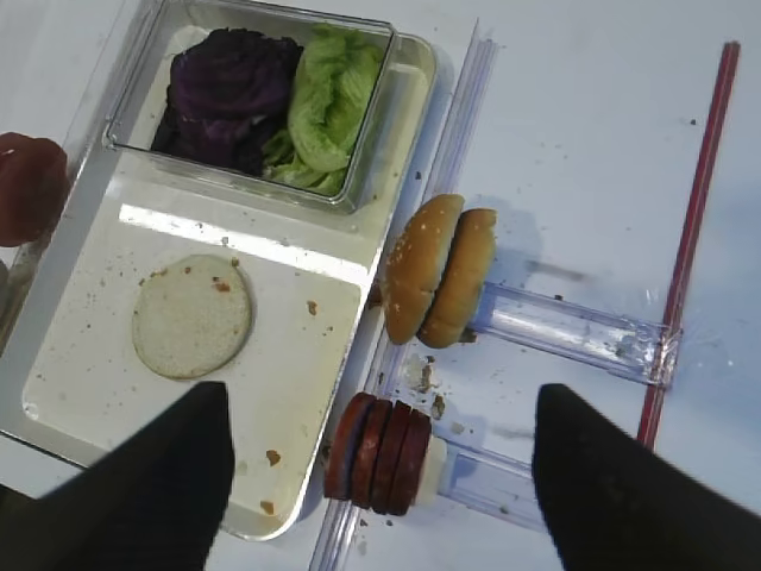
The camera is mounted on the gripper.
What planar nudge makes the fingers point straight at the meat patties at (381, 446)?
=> Left by 0 mm, then down by 144 mm.
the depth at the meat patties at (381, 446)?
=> 333 mm.
